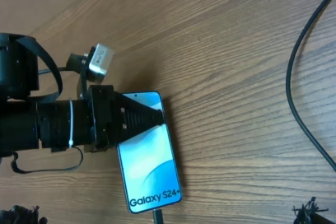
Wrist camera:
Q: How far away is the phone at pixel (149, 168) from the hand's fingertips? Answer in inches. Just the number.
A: 10.3
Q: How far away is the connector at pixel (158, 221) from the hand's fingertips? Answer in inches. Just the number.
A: 11.7
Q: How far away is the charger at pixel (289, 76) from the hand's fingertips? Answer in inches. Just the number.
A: 10.7
